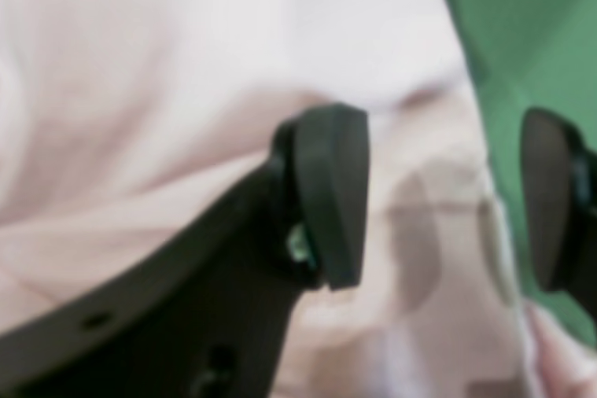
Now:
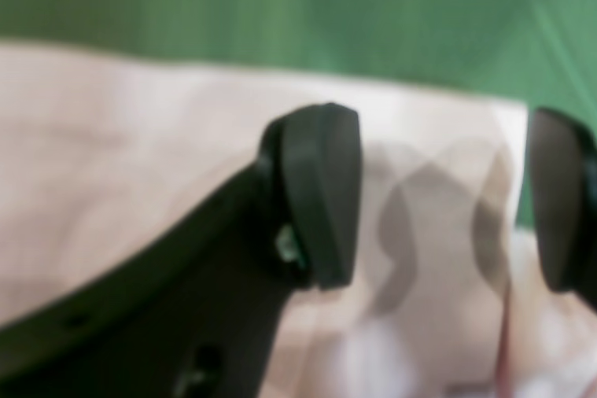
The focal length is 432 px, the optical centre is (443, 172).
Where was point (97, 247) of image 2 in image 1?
hidden
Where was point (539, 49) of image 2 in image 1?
[522, 128]
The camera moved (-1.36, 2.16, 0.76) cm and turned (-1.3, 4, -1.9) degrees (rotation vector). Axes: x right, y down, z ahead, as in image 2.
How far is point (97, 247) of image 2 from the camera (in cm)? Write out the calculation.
Same point in image 1: hidden, so can't triangulate
Depth ≈ 13.7 cm
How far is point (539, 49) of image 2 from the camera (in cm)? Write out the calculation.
Same point in image 1: (522, 128)
Lens distortion: small
Without the rotation = (522, 128) rotated by (1.3, -4, 1.9) degrees = (493, 121)
Shift in y = 121 − 49 = 72 px
Pixels from centre = 121 − 172 = -51 px
Depth = (focal length × move down − pixels from centre × move ahead) / shift = (432 × 2.16 − (-51) × 0.76) / 72 = (933.12 − (-38.76)) / 72 = 971.88 / 72 = 13.5 cm
